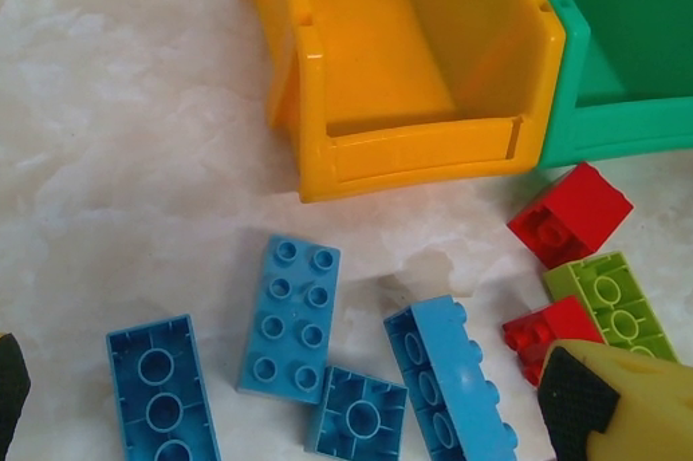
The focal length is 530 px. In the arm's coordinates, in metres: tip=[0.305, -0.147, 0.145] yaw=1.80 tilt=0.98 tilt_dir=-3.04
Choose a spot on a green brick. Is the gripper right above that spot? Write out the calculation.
Green brick: pixel (610, 304)
Spot straight below the gripper: (217, 413)
Error right in the image ~ 0.175 m
Error up in the image ~ 0.049 m
Image right, in the arm's axes = (cos(yaw), sin(yaw)) = (cos(1.80), sin(1.80)) = (-0.227, 0.974)
Image up, in the arm's axes = (-sin(yaw), cos(yaw)) = (-0.974, -0.227)
Move = error right * image right + error up * image up = 0.175 * (-0.227, 0.974) + 0.049 * (-0.974, -0.227) = (-0.087, 0.159) m
New position = tip + move = (0.305, -0.147) + (-0.087, 0.159) = (0.218, 0.012) m
Length of the move = sqrt((-0.087)**2 + 0.159**2) = 0.181 m
Lined up (within 0.02 m)? 0.181 >= 0.02, so no
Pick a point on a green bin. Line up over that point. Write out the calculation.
Green bin: pixel (641, 119)
Spot straight below the gripper: (217, 413)
Error right in the image ~ 0.202 m
Error up in the image ~ 0.138 m
Image right, in the arm's axes = (cos(yaw), sin(yaw)) = (cos(1.80), sin(1.80)) = (-0.227, 0.974)
Image up, in the arm's axes = (-sin(yaw), cos(yaw)) = (-0.974, -0.227)
Move = error right * image right + error up * image up = 0.202 * (-0.227, 0.974) + 0.138 * (-0.974, -0.227) = (-0.180, 0.165) m
New position = tip + move = (0.305, -0.147) + (-0.180, 0.165) = (0.125, 0.018) m
Length of the move = sqrt((-0.180)**2 + 0.165**2) = 0.244 m
Lined up already (within 0.02 m)? 0.244 >= 0.02, so no
